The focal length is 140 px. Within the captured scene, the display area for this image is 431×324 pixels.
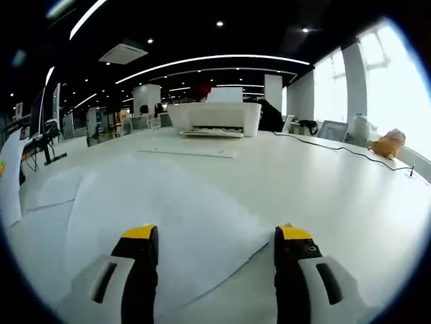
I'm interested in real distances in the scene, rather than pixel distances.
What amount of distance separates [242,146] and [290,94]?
20.485ft

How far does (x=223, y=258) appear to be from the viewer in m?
0.09

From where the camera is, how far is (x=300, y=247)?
67mm

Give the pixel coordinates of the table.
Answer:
[337,196]

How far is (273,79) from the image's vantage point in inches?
174.41

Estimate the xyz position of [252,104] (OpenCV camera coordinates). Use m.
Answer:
(0.147, -0.235, 0.518)

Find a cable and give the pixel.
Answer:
[353, 152]

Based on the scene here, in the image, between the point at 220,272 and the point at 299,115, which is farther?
the point at 299,115

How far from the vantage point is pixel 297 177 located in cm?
22.5

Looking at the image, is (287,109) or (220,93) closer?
(220,93)

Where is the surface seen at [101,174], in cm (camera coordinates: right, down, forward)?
(-24.1, 2.1, 22.8)

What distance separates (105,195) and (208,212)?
0.507ft

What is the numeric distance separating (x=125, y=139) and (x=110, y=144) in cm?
8.8

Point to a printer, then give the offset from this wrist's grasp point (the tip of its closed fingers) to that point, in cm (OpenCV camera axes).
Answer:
(215, 118), offset (-1.2, -26.0, 48.9)

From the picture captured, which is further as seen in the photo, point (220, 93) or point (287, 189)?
point (220, 93)

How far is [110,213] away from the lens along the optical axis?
0.413ft

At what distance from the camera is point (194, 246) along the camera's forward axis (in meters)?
0.10

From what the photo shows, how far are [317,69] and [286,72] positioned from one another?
1584 millimetres

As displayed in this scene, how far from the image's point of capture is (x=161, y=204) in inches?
6.17

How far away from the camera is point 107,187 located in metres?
0.18
